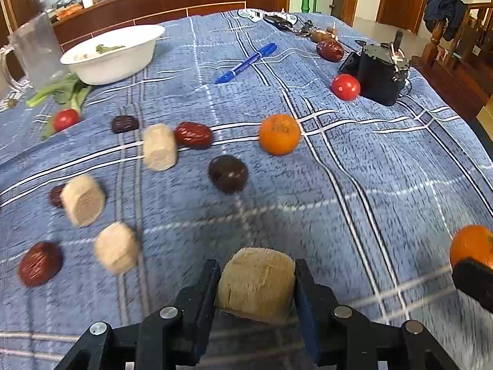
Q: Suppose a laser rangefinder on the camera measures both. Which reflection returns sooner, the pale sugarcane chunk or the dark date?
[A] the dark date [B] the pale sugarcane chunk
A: [B]
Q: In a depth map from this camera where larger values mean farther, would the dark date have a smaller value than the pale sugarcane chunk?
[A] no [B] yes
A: [A]
